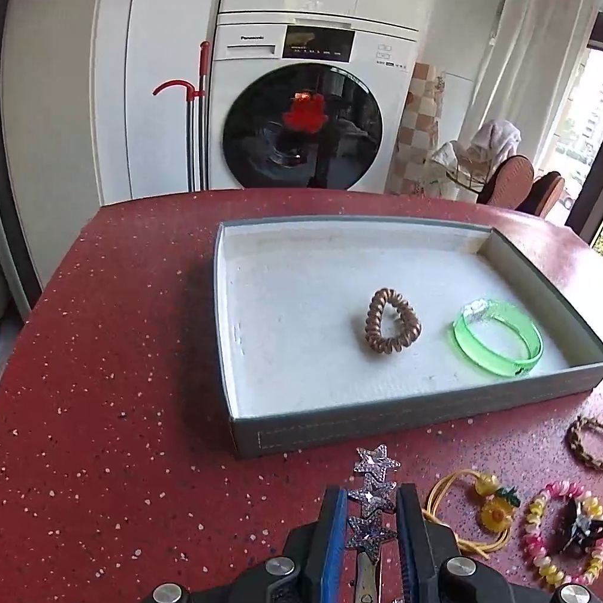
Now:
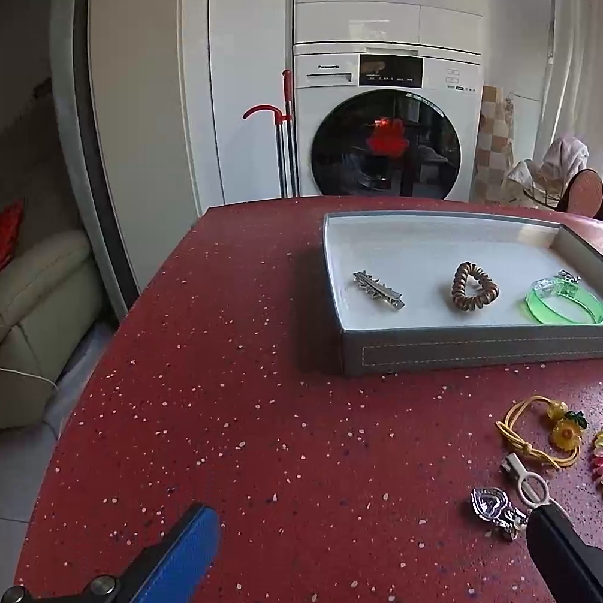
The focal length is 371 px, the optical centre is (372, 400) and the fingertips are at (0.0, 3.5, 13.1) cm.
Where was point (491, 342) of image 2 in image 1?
[410, 411]
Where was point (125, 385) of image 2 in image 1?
[10, 466]
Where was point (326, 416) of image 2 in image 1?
[224, 514]
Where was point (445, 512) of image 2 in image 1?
out of view
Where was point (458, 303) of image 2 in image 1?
[372, 344]
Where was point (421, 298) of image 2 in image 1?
[328, 337]
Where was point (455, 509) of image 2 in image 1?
out of view
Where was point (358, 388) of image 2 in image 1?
[258, 473]
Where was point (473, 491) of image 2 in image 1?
[395, 598]
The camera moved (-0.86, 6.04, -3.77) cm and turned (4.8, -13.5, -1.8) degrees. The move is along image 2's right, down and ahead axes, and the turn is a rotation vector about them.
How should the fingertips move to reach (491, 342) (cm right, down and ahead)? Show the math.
Match in image 1: (410, 411)
Lens distortion: small
Corrected for the turn = (410, 411) rotated by (-4.8, 13.5, 1.8) degrees = (502, 447)
Disparity in y = 447 - 342 = 105 px
Pixels from centre = 447 - 400 = 47 px
Depth = (focal length · move down - pixels from centre · move ahead) / disparity = (371 · 6.04 - 47 · (-3.77)) / 105 = (2240.84 - (-177.19)) / 105 = 2418.03 / 105 = 23.0 cm
Right of the camera ≈ 7.8 cm
Down from the camera ≈ -3.8 cm
From the fingertips = (right, down, depth) - fingertips = (7.8, -3.8, 23.0) - (0.0, 3.5, 13.1) = (7.8, -7.3, 9.9) cm
Is that point where the fingertips would close? no
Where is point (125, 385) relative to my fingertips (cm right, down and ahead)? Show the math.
Match in image 1: (10, 466)
Lens distortion: too large to triangulate
Depth by eye ≈ 23.1 cm
Right of the camera ≈ -18.3 cm
Down from the camera ≈ -1.1 cm
From the fingertips = (right, down, depth) - fingertips = (-18.3, -1.1, 23.1) - (0.0, 3.5, 13.1) = (-18.3, -4.6, 10.0) cm
Is that point where the fingertips would close? no
